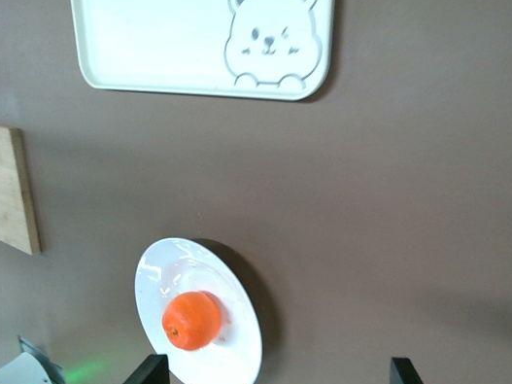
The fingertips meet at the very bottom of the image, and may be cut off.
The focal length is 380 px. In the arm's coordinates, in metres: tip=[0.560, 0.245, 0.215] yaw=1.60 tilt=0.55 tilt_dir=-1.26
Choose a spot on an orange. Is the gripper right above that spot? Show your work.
Orange: pixel (191, 317)
Going straight down, the gripper lands at: (414, 239)
Offset right in the image ≈ -0.250 m
Offset up in the image ≈ -0.121 m
Image right, in the arm's axes = (cos(yaw), sin(yaw)) = (cos(1.60), sin(1.60)) = (-0.029, 1.000)
Image up, in the arm's axes = (-sin(yaw), cos(yaw)) = (-1.000, -0.029)
Move = offset right · image right + offset up · image up = -0.250 · (-0.029, 1.000) + (-0.121) · (-1.000, -0.029) = (0.128, -0.246) m
New position = tip + move = (0.560, 0.245) + (0.128, -0.246) = (0.688, -0.001) m
Distance to move = √(0.128² + (-0.246)²) = 0.277 m
Lined up (within 0.02 m)? 0.277 ≥ 0.02, so no
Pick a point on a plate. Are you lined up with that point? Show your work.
Plate: pixel (221, 370)
Going straight down, the gripper lands at: (414, 239)
Offset right in the image ≈ -0.241 m
Offset up in the image ≈ -0.216 m
Image right, in the arm's axes = (cos(yaw), sin(yaw)) = (cos(1.60), sin(1.60)) = (-0.029, 1.000)
Image up, in the arm's axes = (-sin(yaw), cos(yaw)) = (-1.000, -0.029)
Move = offset right · image right + offset up · image up = -0.241 · (-0.029, 1.000) + (-0.216) · (-1.000, -0.029) = (0.223, -0.235) m
New position = tip + move = (0.560, 0.245) + (0.223, -0.235) = (0.783, 0.010) m
Distance to move = √(0.223² + (-0.235)²) = 0.324 m
Lined up (within 0.02 m)? 0.324 ≥ 0.02, so no
